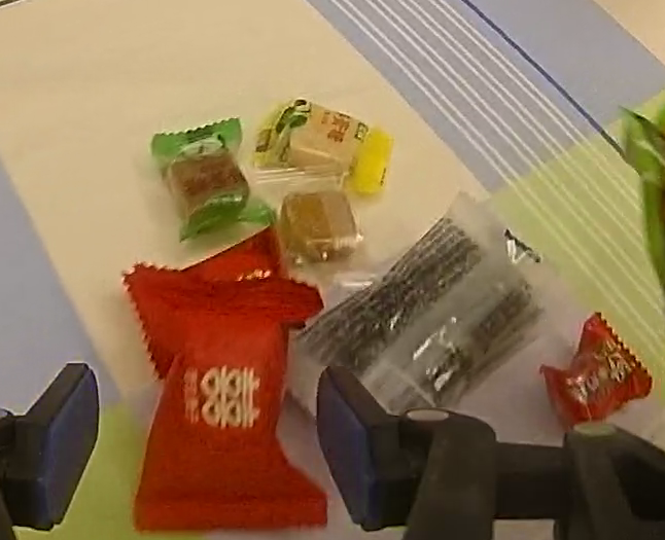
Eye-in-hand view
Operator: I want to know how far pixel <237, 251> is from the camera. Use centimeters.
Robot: 21.7 cm
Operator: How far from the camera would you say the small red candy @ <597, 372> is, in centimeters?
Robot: 21.4 cm
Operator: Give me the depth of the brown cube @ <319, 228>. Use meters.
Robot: 0.233 m
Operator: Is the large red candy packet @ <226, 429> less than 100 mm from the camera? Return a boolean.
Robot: false
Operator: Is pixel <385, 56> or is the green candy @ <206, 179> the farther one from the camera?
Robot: pixel <385, 56>
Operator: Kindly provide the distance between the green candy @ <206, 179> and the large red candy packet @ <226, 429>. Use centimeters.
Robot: 8.6 cm
